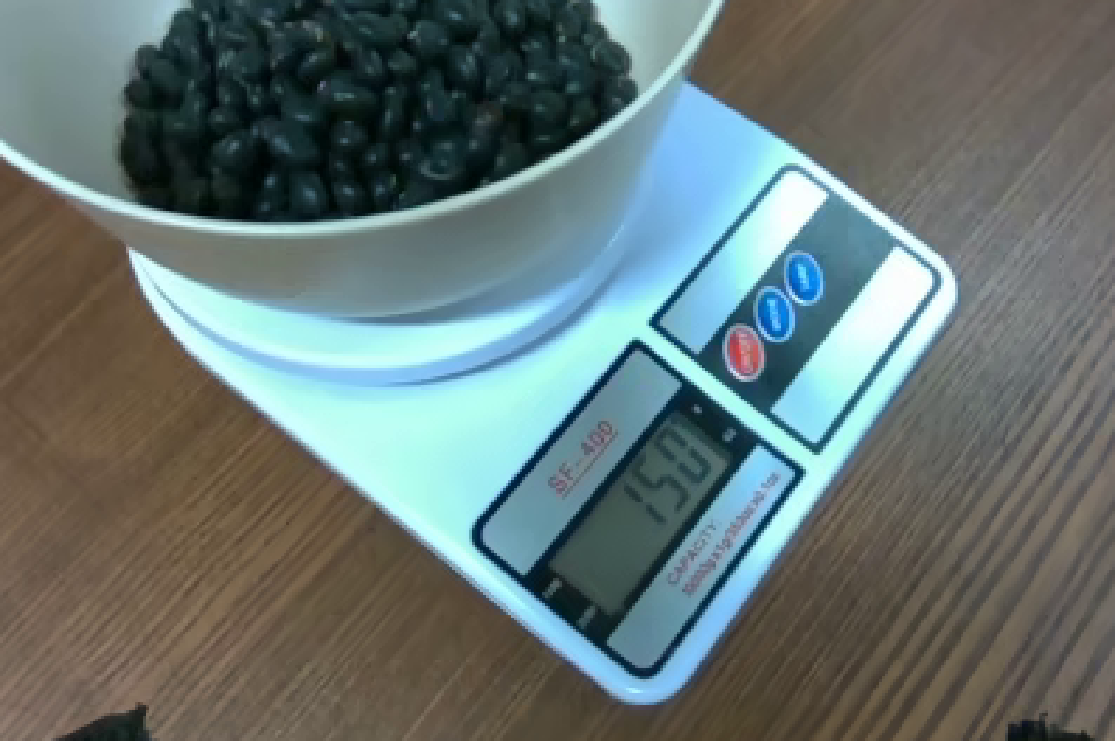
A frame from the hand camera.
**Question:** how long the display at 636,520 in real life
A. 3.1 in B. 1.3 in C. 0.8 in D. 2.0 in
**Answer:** D

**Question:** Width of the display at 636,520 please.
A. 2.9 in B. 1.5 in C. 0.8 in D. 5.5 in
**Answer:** C

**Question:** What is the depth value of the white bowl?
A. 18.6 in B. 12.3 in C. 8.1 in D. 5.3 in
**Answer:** C

